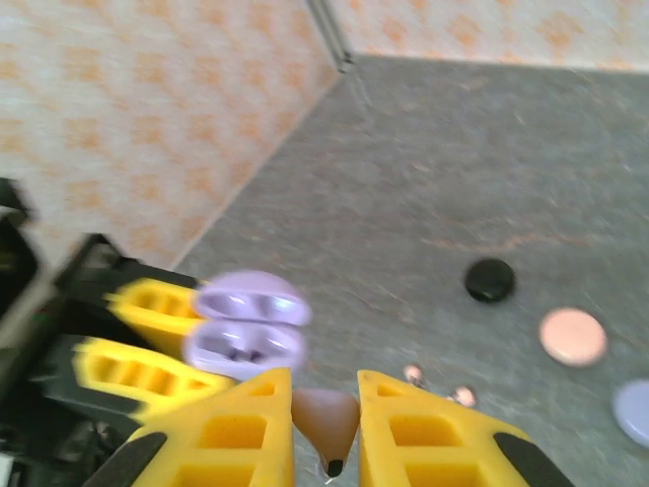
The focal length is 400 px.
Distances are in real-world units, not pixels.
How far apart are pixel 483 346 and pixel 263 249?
34.1 centimetres

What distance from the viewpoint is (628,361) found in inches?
12.97

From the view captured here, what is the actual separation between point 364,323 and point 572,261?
225 millimetres

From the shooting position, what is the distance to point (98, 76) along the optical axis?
0.574 m

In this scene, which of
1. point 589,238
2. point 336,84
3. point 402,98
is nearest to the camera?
point 589,238

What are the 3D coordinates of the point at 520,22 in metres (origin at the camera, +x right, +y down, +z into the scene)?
(0.271, -0.306, 0.553)

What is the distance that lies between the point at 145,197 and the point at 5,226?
1.918ft

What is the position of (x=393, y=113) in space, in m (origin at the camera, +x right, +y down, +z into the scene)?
(0.106, -0.206, 0.641)

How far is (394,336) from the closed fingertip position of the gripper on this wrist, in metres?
0.352

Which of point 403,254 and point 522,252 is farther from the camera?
point 403,254

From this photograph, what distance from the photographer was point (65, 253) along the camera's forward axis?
62.3cm

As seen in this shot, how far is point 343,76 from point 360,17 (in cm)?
10.9

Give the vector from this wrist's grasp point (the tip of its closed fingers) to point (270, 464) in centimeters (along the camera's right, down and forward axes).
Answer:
(-0.9, -0.3, -3.7)

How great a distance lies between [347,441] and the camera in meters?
0.089

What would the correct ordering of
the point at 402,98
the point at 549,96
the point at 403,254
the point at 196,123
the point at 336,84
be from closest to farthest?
the point at 403,254 < the point at 549,96 < the point at 402,98 < the point at 196,123 < the point at 336,84

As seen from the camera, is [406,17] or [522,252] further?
[406,17]

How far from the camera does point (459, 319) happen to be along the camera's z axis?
41.1cm

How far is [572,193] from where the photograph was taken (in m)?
0.432

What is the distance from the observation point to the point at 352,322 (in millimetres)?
464

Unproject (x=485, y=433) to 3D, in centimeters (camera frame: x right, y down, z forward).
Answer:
(2.5, 3.1, 6.3)

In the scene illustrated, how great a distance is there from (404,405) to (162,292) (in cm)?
14.1

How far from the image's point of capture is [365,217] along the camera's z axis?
1.782 ft

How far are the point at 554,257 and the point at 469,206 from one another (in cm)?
11.5

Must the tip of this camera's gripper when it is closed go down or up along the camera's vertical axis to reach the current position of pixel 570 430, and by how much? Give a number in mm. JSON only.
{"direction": "down", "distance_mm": 121}

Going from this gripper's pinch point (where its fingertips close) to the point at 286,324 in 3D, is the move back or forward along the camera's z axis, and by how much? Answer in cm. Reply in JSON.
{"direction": "forward", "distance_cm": 7.7}

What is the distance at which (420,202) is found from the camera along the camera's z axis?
51.7 cm

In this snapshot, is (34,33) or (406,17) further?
(406,17)
